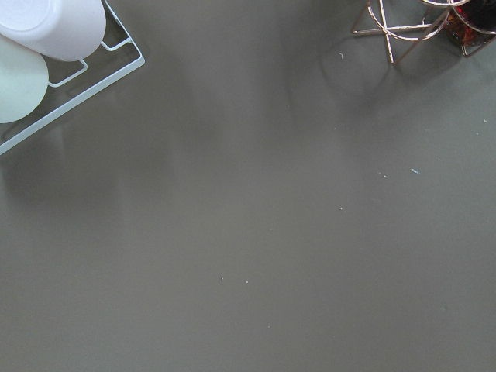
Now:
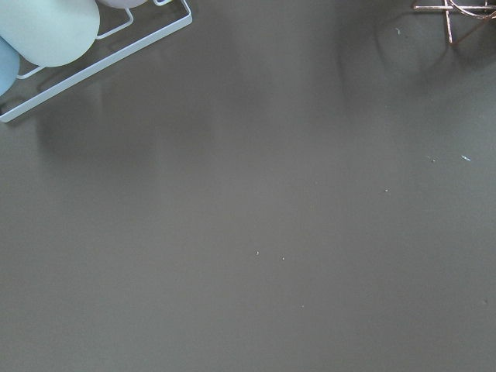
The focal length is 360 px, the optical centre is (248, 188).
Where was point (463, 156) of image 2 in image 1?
[413, 170]
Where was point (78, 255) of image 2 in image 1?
[50, 295]
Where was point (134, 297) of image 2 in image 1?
[106, 331]
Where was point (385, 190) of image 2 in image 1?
[340, 208]
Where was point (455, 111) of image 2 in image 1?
[401, 127]
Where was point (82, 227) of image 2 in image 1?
[52, 267]
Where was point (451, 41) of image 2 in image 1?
[392, 61]
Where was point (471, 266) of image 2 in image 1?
[429, 275]
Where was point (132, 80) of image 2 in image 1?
[91, 123]
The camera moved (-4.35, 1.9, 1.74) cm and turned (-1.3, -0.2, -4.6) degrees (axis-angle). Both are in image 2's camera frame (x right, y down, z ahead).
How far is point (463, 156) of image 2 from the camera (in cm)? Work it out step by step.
Match in image 1: (413, 170)
Lens distortion: small
Corrected for the turn = (413, 170) rotated by (1.3, 0.2, 4.6) degrees = (416, 175)
Parallax in x = 416 - 463 = -47 px
Pixels from centre = 416 - 248 = 168 px
Depth = (focal length * move right - pixels from centre * move ahead) / parallax = (360 * (-4.35) - 168 * 1.74) / (-47) = (-1566 - 292.32) / (-47) = -1858.32 / (-47) = 39.5 cm
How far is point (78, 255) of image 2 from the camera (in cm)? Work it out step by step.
Match in image 1: (50, 295)
Lens distortion: small
Corrected for the turn = (50, 295) rotated by (1.3, 0.2, 4.6) degrees = (45, 270)
Parallax in x = 45 - 78 = -33 px
Pixels from centre = 45 - 248 = -203 px
Depth = (focal length * move right - pixels from centre * move ahead) / parallax = (360 * (-4.35) - (-203) * 1.74) / (-33) = (-1566 - (-353.22)) / (-33) = -1212.78 / (-33) = 36.8 cm
